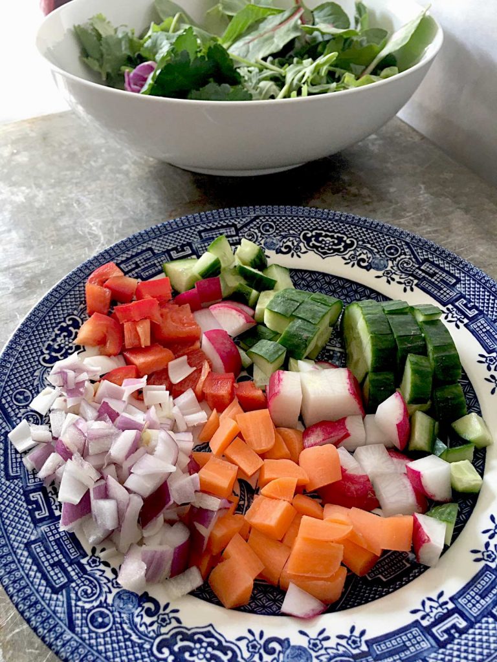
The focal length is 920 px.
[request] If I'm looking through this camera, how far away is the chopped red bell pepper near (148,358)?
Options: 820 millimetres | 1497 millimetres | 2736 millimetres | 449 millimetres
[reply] 449 millimetres
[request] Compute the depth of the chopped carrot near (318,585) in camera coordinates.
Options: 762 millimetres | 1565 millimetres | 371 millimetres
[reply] 371 millimetres
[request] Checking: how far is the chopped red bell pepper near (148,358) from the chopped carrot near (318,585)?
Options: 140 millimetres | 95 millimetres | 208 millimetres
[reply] 140 millimetres
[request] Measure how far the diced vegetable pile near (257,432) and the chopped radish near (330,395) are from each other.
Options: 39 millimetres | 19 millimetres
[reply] 39 millimetres
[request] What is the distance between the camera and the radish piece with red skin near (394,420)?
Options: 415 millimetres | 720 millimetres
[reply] 415 millimetres
